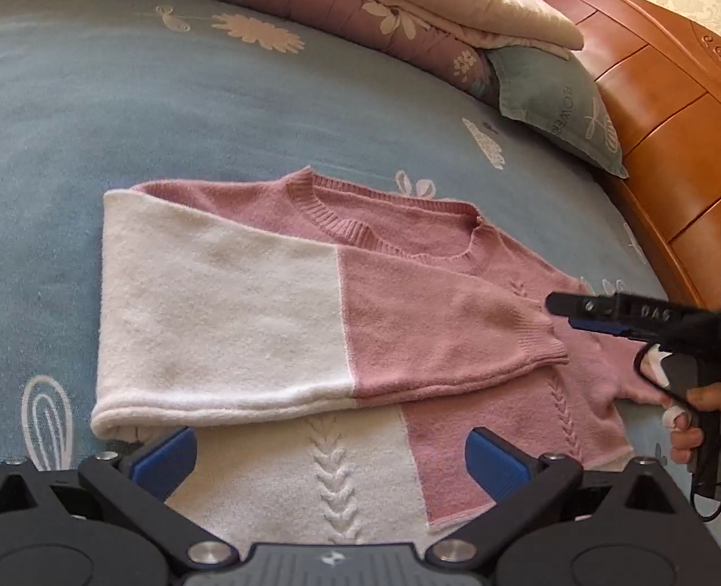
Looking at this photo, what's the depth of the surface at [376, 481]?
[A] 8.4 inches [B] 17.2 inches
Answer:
A
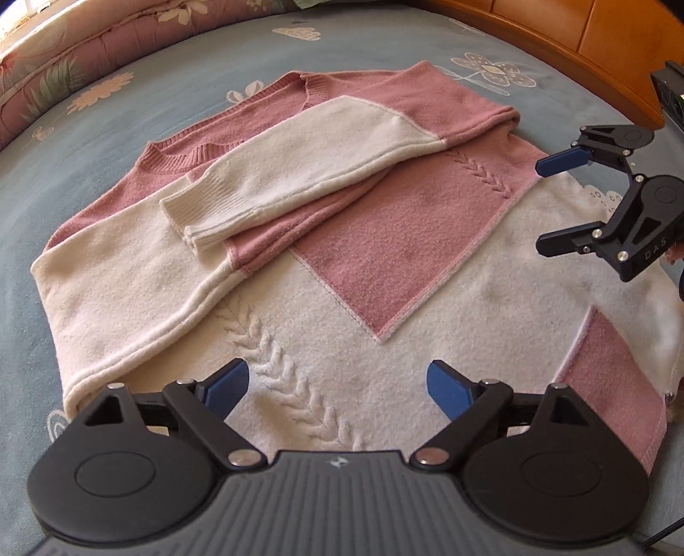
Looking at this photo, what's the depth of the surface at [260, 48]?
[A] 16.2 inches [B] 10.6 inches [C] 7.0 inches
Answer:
A
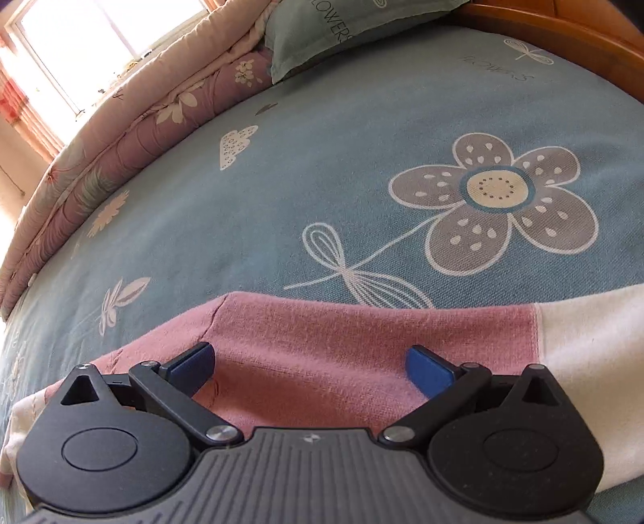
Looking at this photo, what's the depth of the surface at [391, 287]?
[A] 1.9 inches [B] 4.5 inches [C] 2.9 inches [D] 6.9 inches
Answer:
D
